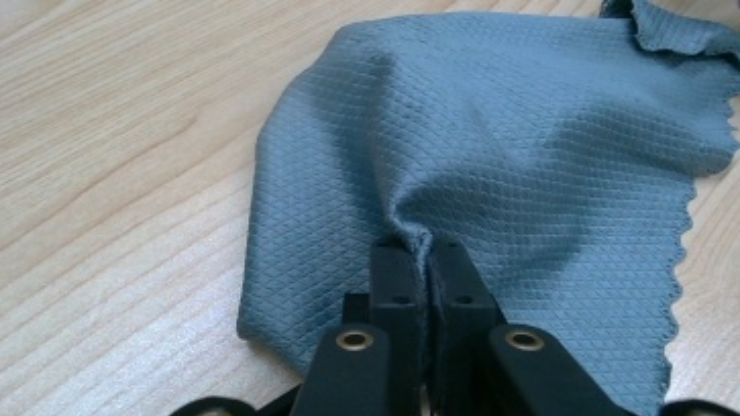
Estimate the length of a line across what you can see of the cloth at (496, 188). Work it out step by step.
Actual size ≈ 13.4 cm
Edges: (257, 156), (688, 214)
Apparent size = √((688 − 257)² + (214 − 156)²) = 435 px
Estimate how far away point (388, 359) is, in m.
0.067
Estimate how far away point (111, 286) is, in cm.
12.4
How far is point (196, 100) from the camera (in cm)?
15.8
